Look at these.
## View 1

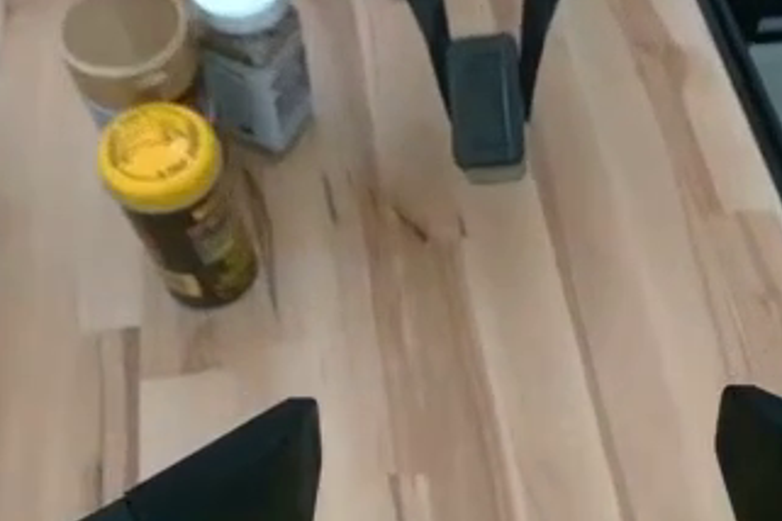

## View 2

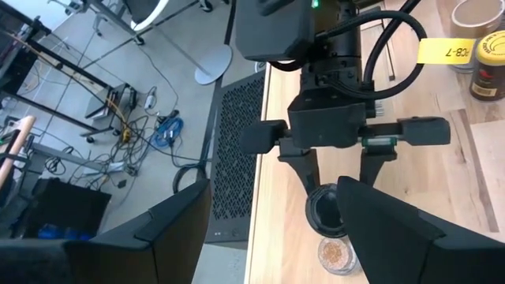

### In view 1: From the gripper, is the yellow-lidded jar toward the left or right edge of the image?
left

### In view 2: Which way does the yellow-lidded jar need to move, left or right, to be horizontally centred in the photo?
left

